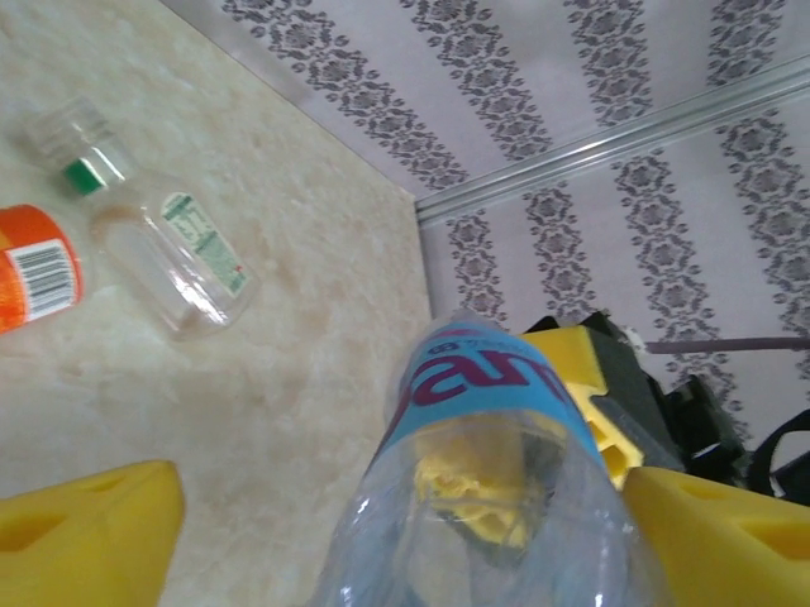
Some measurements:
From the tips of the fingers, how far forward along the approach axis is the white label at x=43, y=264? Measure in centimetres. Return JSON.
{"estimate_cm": 14.7}
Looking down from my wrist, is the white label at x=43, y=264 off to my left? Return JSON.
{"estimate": true}
